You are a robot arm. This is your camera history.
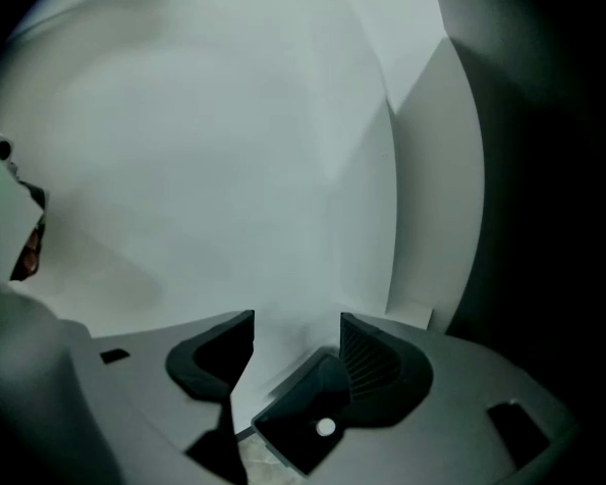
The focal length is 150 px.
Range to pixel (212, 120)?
Approx. 16.9 centimetres.
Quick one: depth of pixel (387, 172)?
Approx. 25.9 centimetres.
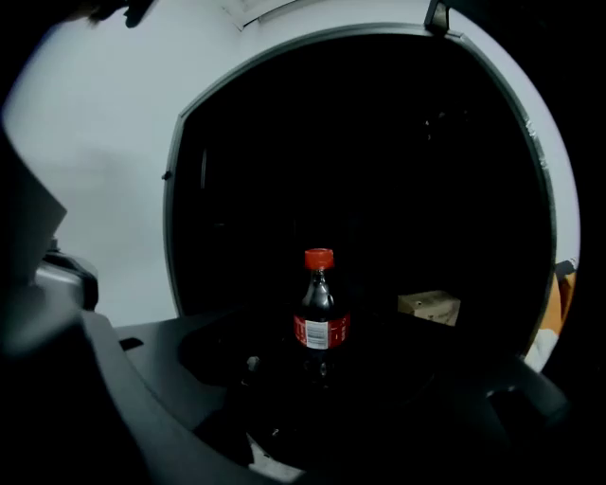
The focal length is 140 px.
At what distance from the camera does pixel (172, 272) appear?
Approx. 12.9 centimetres.
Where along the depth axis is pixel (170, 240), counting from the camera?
Approx. 13.0 centimetres.
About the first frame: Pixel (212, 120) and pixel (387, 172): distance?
Approx. 31.0 centimetres.
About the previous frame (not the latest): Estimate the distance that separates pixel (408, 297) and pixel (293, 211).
Approx. 37.2 centimetres.
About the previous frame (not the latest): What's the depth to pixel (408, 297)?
Approx. 35.7 centimetres.
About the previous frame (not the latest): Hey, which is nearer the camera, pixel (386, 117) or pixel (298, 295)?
Pixel (386, 117).
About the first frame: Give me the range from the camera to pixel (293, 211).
Approx. 30.5 centimetres.
